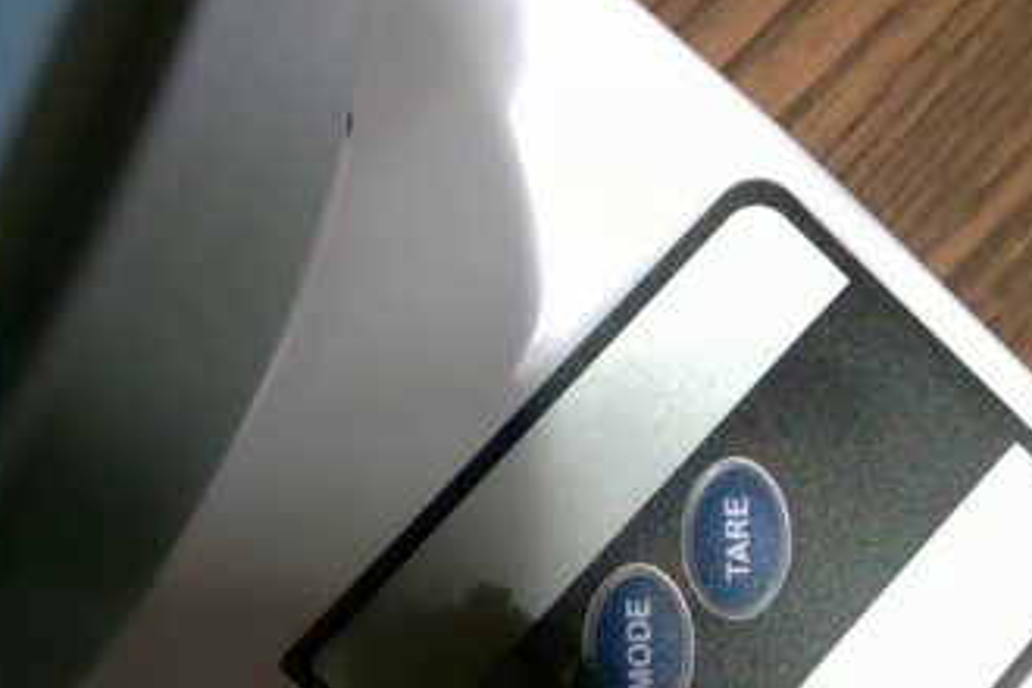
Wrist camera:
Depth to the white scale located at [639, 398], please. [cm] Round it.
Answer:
10 cm.
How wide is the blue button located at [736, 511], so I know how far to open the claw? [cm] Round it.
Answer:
1 cm.
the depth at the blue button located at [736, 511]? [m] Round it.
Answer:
0.10 m.
